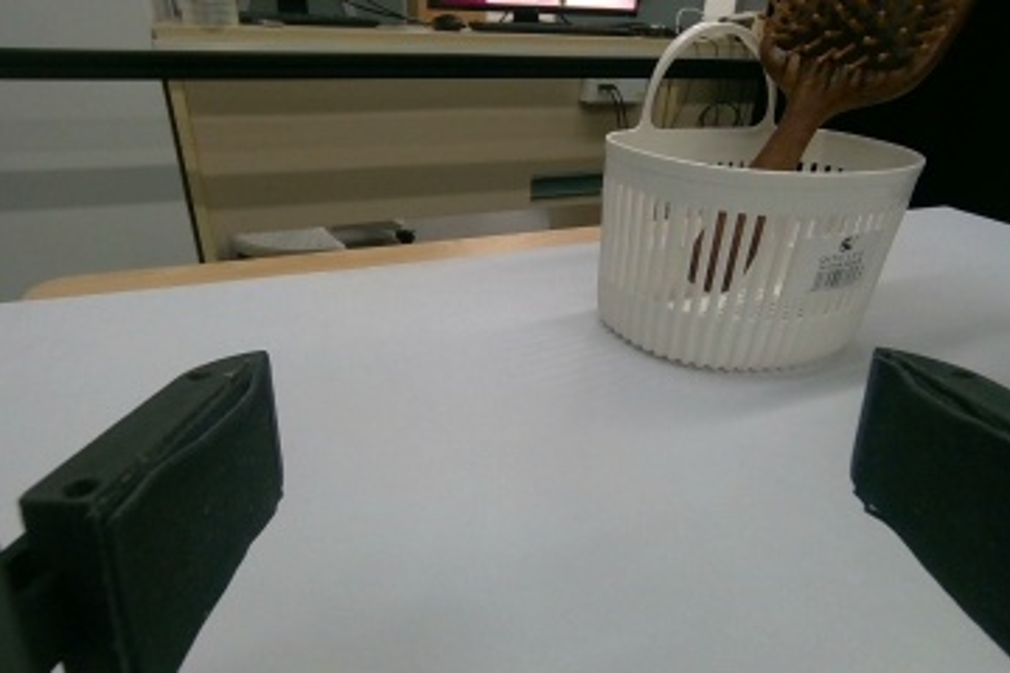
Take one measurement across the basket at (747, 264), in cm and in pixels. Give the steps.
Physical size ≈ 15.0 cm
Opposite edges: (606, 137), (871, 289)
Size in pixels = √((871 − 606)² + (289 − 137)²) = 305 px
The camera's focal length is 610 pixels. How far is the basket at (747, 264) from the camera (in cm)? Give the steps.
Depth = focal length × physical size ÷ size in pixels = 610 × 15.0 ÷ 305 = 30.0 cm
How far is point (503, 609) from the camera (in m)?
0.178
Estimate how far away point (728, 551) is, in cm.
20.1
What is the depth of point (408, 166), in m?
1.433
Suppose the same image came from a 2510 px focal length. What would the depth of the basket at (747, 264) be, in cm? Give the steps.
Depth = focal length × physical size ÷ size in pixels = 2510 × 15.0 ÷ 305 = 123.4 cm
